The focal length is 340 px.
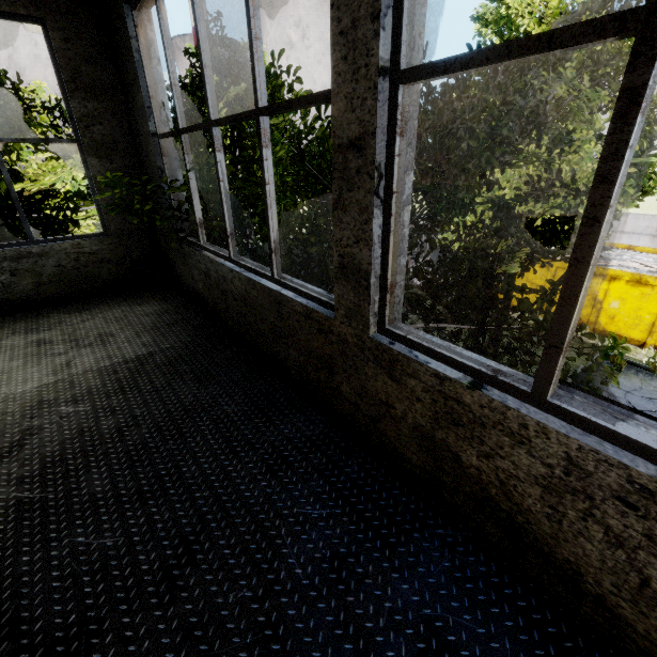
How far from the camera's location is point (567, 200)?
17.8ft

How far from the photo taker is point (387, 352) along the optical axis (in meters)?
2.04

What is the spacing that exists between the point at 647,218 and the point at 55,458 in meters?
23.2

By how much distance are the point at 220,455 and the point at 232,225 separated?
2.30 m

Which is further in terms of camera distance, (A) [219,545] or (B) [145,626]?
(A) [219,545]

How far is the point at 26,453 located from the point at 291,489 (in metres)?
2.03

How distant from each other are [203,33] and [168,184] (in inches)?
87.5

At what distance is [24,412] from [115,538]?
5.95 feet

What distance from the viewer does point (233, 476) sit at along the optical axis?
2306 millimetres

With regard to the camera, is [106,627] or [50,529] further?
[50,529]

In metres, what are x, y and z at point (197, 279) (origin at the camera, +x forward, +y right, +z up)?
(4.69, -1.80, 0.68)

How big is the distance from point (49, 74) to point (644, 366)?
74.5 meters

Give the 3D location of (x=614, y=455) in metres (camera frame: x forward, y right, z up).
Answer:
(1.25, 1.04, -0.46)

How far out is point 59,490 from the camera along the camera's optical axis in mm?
2231

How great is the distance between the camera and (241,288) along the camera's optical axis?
11.6ft

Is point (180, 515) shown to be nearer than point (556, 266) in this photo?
Yes

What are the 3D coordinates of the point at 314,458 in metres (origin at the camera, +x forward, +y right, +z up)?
(2.43, -0.10, -0.93)

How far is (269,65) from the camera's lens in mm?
4977

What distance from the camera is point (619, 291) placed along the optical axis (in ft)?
40.8

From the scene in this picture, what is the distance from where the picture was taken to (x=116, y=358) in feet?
12.3

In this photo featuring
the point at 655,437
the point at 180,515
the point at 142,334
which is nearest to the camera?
the point at 655,437

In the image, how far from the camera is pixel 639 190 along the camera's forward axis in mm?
23815

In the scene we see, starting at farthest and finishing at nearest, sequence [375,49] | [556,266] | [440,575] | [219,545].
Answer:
[556,266] → [219,545] → [440,575] → [375,49]
